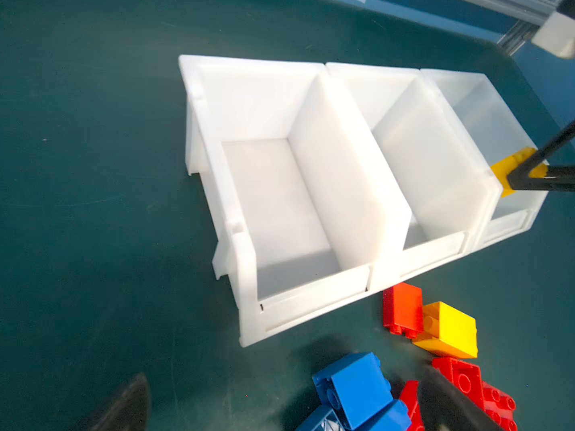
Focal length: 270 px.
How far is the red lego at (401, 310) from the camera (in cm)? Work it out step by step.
Real span ≈ 3.5 cm
Opposite edges: (383, 311), (422, 310)
Span in the image = sqrt((422 - 383)^2 + (311 - 310)^2) = 39 px
Distance = focal length * real span / span in the image = 270 * 3.5 / 39 = 24.2 cm
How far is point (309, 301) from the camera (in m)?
0.190
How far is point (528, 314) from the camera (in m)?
0.302
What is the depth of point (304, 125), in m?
0.252
